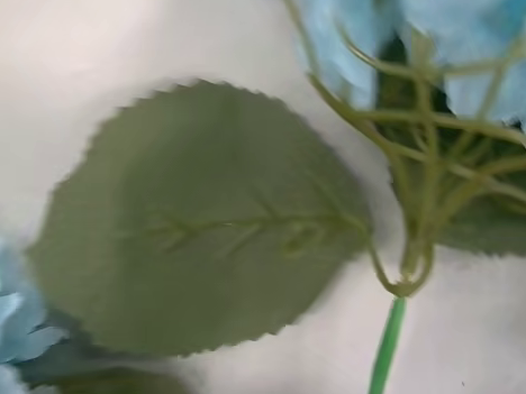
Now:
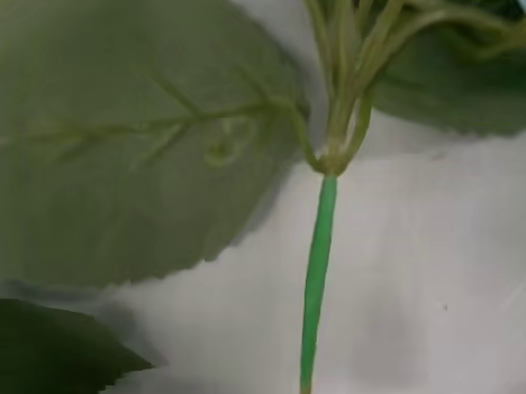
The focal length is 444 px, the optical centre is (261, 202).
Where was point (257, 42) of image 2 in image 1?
[330, 165]
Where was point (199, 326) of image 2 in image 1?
[258, 388]
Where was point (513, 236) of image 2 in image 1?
[520, 335]
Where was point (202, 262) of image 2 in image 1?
[266, 335]
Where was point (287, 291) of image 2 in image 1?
[335, 365]
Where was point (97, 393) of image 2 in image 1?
out of view
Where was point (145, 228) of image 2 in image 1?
[222, 304]
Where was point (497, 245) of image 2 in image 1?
[507, 341]
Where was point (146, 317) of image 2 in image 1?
[213, 378]
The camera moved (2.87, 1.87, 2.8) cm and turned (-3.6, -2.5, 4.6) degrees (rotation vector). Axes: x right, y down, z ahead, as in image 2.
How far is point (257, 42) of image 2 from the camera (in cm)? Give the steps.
In image 1: (330, 165)
Lens distortion: small
Without the rotation = (330, 165) rotated by (3.6, 2.5, -4.6) degrees = (346, 130)
Shift in x = 346 - 257 = 89 px
Pixels from centre = 346 - 261 = 85 px
Depth = (focal length × move right - pixels from centre × move ahead) / shift = (444 × 2.87 - 85 × 2.8) / 89 = (1274.28 - 238) / 89 = 1036.28 / 89 = 11.6 cm
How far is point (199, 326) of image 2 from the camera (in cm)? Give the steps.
In image 1: (258, 388)
Lens distortion: small
Without the rotation = (258, 388) rotated by (3.6, 2.5, -4.6) degrees = (291, 355)
Shift in x = 291 - 199 = 92 px
Pixels from centre = 291 - 261 = 30 px
Depth = (focal length × move right - pixels from centre × move ahead) / shift = (444 × 2.87 - 30 × 2.8) / 92 = (1274.28 - 84) / 92 = 1190.28 / 92 = 12.9 cm
